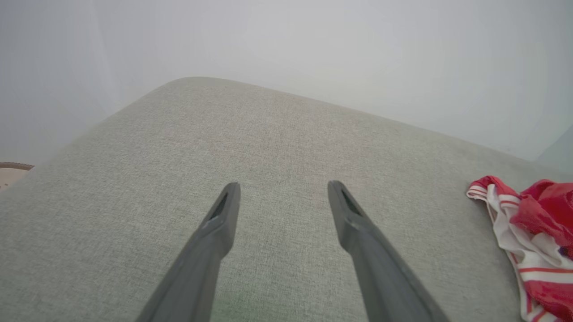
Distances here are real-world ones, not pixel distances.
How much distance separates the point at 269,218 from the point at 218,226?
132 mm

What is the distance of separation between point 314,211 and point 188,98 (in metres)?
0.282

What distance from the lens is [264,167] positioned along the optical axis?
0.247 metres

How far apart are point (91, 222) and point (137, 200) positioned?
37mm

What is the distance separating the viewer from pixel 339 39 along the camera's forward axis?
506 millimetres

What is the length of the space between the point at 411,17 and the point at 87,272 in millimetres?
649

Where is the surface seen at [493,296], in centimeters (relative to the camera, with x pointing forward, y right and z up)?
(17.1, 17.6, -12.1)

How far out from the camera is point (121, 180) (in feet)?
0.692

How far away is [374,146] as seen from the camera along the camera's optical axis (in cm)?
29.5

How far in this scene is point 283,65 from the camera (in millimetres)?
561

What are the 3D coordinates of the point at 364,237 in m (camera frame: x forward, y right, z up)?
(0.071, 0.026, -0.027)

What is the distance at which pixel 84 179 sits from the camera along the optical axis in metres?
0.205

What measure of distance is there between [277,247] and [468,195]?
9.15 inches

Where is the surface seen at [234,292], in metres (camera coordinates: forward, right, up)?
(0.161, -0.038, -0.104)

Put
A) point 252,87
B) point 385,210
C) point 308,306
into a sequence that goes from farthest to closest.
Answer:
point 252,87, point 385,210, point 308,306

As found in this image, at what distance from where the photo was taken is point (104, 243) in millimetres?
166

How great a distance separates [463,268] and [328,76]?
0.489m

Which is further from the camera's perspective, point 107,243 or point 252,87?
point 252,87

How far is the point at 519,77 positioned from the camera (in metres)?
0.501

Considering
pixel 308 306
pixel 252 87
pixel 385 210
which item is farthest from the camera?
pixel 252 87

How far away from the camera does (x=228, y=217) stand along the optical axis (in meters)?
0.080

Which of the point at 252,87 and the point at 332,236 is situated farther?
the point at 252,87
